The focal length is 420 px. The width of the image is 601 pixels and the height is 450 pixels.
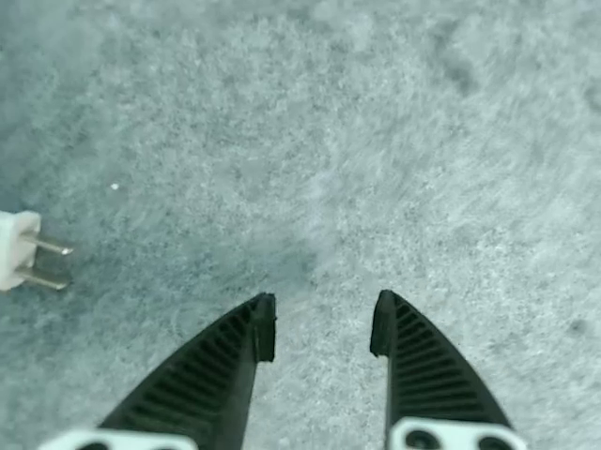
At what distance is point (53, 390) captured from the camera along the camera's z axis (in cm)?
14.5

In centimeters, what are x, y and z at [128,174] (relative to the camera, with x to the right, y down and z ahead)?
(-5.8, -1.6, 13.5)

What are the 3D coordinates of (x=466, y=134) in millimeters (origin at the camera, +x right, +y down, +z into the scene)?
(53, -31, 145)

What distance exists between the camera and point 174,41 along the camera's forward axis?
5.08 inches

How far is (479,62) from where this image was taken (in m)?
0.141

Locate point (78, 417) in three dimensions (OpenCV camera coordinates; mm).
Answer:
(-81, 67, 148)

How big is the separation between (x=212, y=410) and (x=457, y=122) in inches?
4.58

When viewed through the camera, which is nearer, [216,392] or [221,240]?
[216,392]

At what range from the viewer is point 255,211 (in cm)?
14.2

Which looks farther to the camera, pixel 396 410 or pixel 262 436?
pixel 262 436

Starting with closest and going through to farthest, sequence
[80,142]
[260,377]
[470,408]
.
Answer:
[470,408]
[80,142]
[260,377]

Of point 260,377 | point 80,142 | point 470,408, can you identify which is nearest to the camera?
point 470,408

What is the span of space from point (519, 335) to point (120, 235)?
5.84 inches

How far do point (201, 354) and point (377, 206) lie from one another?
0.078m

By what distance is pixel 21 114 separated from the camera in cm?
12.8

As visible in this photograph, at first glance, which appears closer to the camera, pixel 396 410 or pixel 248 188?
pixel 396 410

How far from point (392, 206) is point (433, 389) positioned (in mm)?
72

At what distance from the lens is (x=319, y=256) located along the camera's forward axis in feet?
0.483

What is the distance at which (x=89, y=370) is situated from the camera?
0.146 m

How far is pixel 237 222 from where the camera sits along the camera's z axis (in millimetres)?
141

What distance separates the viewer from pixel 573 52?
14.4cm

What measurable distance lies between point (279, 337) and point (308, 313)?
1.3cm

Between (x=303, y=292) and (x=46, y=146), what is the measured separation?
9.4cm
